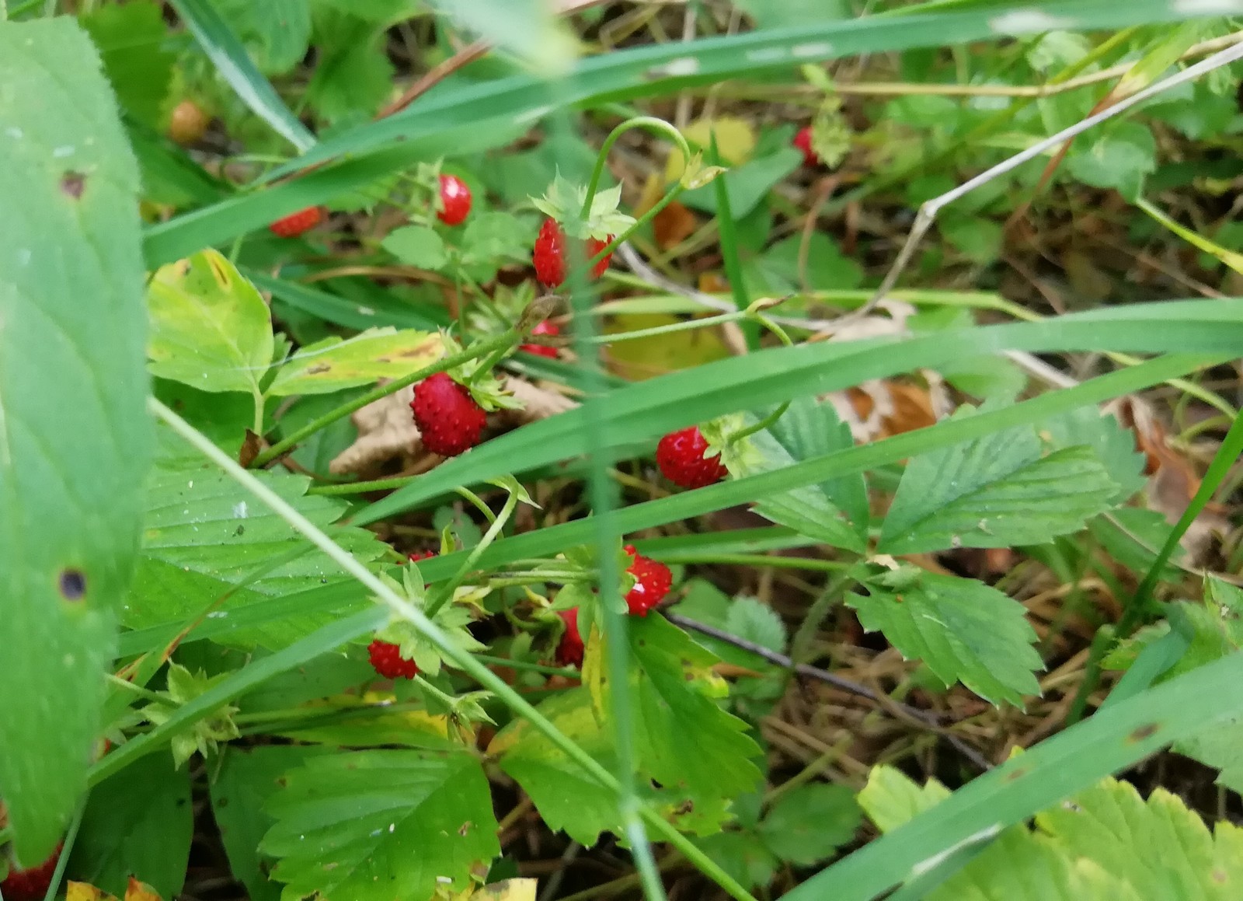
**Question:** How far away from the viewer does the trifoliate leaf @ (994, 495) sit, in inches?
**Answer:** It's roughly 6.5in from the lens.

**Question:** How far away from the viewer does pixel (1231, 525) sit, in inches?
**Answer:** It's roughly 8.7in from the lens.

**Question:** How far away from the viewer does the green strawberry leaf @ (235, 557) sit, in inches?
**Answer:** It's roughly 5.9in from the lens.

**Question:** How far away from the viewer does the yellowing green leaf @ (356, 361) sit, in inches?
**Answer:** It's roughly 6.8in from the lens.

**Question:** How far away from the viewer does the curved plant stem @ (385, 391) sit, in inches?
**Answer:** It's roughly 5.7in from the lens.

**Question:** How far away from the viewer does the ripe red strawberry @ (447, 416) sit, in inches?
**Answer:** It's roughly 6.4in from the lens.

